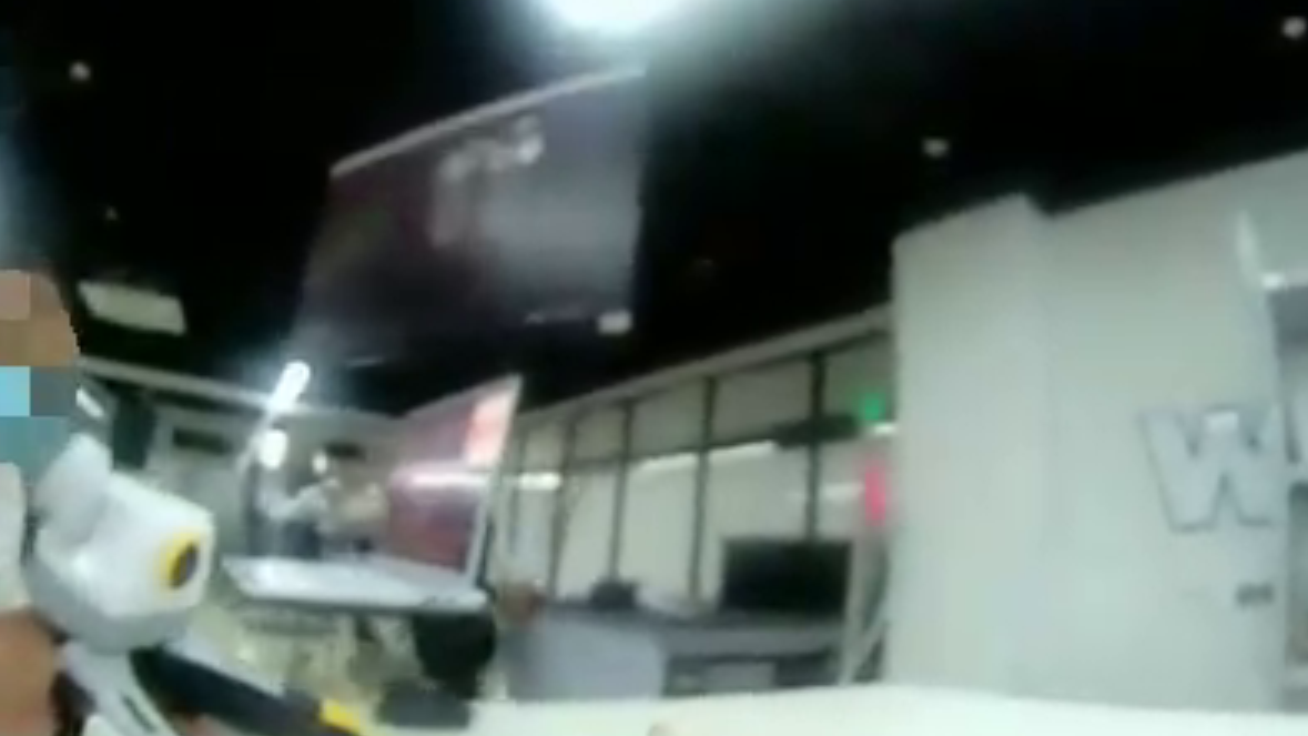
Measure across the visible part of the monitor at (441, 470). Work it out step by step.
Real size ~ 22.8 cm
Edges: (420, 563), (459, 394)
Size in the image = sqrt((459 - 420)**2 + (563 - 394)**2) = 173 px
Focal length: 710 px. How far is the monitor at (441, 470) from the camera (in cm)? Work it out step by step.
Depth = focal length * real size / size in the image = 710 * 22.8 / 173 = 93.6 cm
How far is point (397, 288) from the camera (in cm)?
90.4
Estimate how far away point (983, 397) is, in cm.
334.4
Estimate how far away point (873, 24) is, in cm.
238.4
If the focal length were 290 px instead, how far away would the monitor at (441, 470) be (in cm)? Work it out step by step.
Depth = focal length * real size / size in the image = 290 * 22.8 / 173 = 38.2 cm
